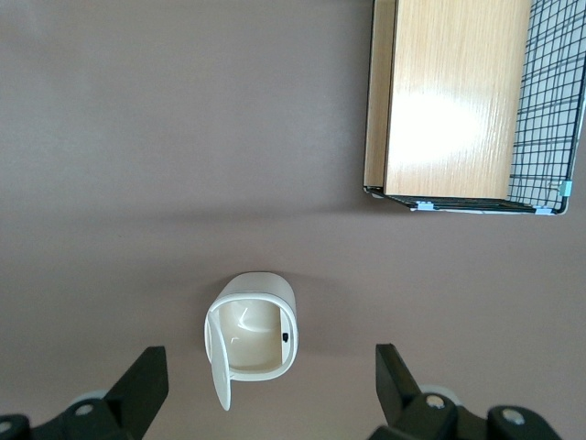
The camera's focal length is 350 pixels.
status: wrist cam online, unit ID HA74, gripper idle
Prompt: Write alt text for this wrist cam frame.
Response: A small white container and a wire-and-wood rack sit on a plain grey-brown surface, with black gripper fingers at the bottom edge.

Prompt: Give an estimate of the distance between point column 152, row 137 and the trash can at pixel column 256, row 334.
Response: Around 14.9 inches

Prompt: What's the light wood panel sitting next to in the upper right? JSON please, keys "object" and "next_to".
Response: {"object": "light wood panel", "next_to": "black wire grid"}

Prompt: Estimate the distance from the camera to the trash can at pixel column 256, row 334.
Response: Around 24.3 inches

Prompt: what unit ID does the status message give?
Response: The unit ID is HA74.

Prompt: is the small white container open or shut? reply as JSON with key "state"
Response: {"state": "open"}

Prompt: What's the depth to point column 476, row 33?
Response: Around 16.4 inches

